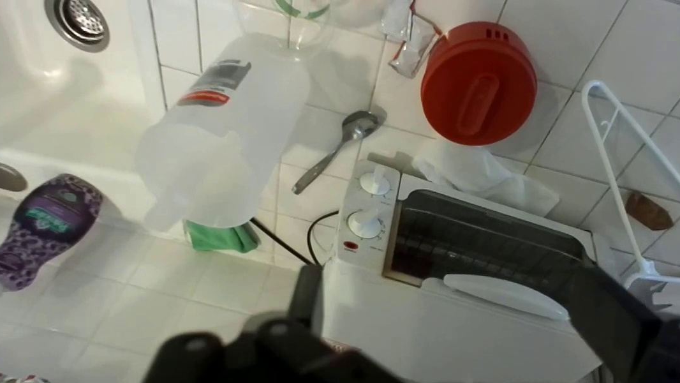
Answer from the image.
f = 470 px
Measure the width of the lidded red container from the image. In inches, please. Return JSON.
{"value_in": 4.7}
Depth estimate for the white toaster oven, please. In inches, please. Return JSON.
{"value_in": 23.2}
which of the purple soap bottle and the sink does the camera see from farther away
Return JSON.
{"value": "sink"}
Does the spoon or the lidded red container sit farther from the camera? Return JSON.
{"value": "spoon"}
